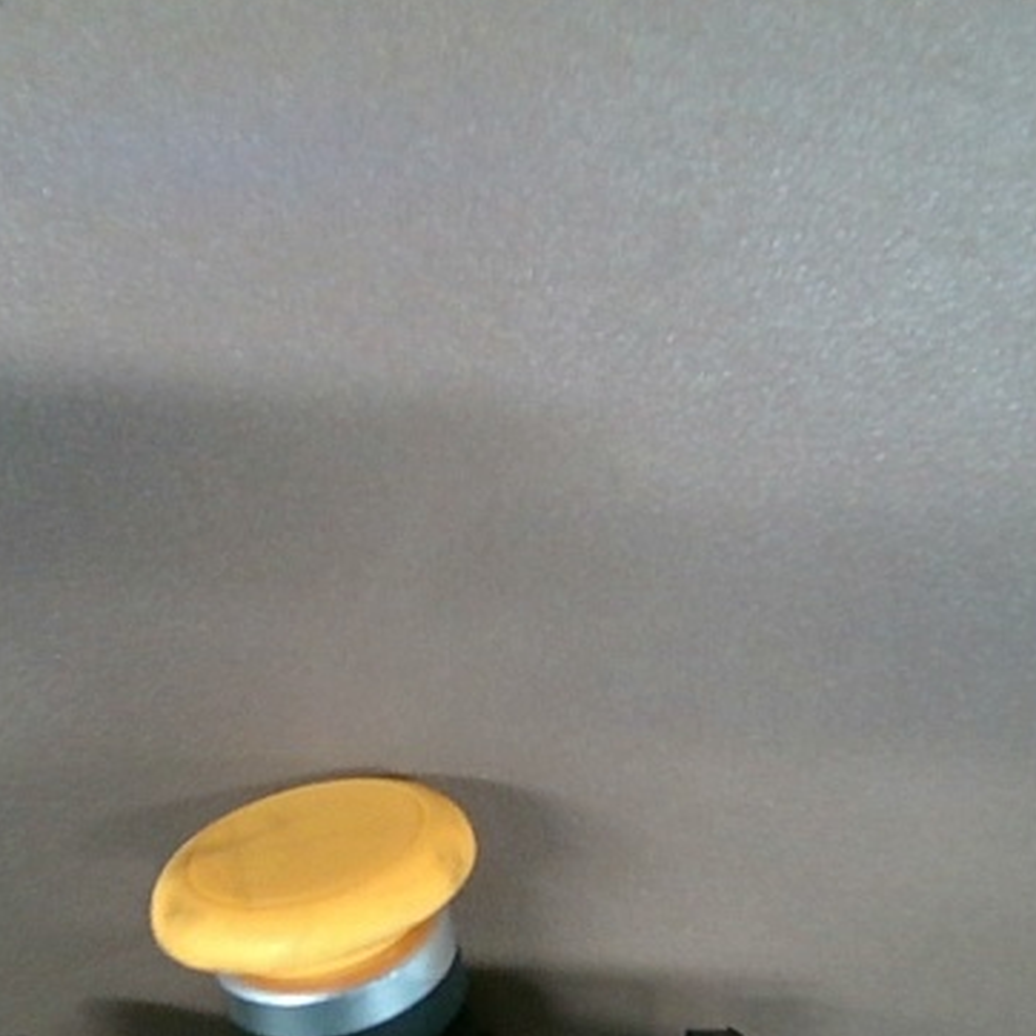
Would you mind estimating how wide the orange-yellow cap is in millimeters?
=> 36 millimeters.
